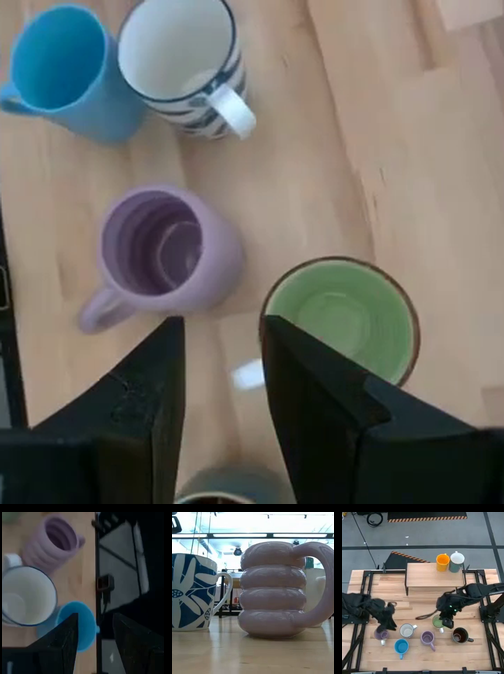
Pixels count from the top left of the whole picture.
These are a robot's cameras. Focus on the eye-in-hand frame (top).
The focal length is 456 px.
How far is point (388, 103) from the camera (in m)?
0.363
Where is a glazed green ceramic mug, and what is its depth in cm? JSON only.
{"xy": [343, 321], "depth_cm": 35.0}
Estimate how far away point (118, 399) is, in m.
0.066
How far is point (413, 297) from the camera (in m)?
0.343
